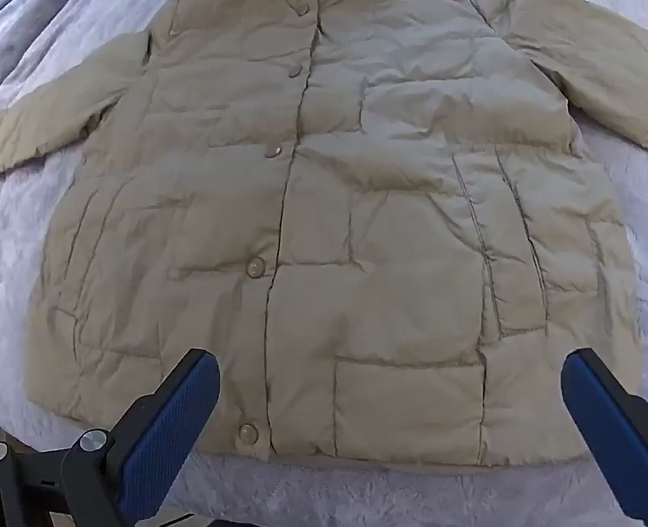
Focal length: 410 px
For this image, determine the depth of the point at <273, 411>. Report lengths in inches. Maybe 10.5 inches.
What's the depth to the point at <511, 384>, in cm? Somewhere near 24.6 centimetres.
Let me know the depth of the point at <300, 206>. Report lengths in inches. The point at <300, 206> sits about 12.3 inches away.
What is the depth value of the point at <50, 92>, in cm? Close to 48.5 centimetres.
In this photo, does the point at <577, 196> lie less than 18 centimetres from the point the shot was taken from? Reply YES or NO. NO
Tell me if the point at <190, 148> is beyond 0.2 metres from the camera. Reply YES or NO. YES
